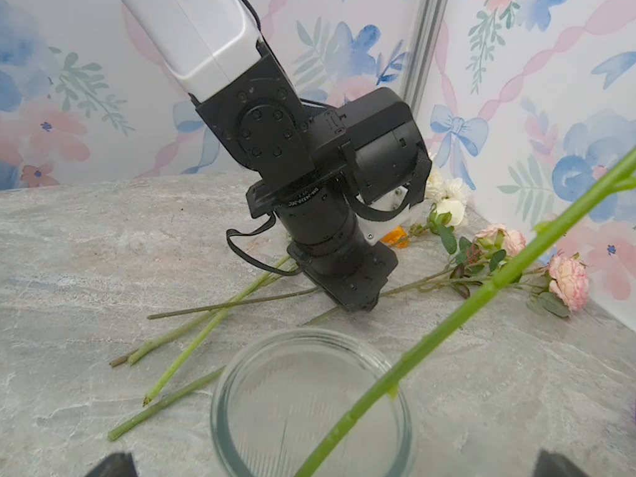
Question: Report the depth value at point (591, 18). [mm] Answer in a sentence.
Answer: Point (591, 18) sits 548 millimetres from the camera.

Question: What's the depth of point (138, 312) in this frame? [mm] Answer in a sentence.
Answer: Point (138, 312) has a depth from the camera of 429 millimetres.

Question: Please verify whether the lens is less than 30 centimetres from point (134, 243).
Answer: No.

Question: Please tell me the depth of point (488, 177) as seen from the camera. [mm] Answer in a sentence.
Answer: Measured from the camera, point (488, 177) is 723 millimetres away.

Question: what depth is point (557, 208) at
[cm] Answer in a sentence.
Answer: Point (557, 208) has a depth from the camera of 62.1 centimetres.

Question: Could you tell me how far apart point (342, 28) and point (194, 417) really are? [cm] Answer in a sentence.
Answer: Going straight from point (342, 28) to point (194, 417) covers 62.3 centimetres.

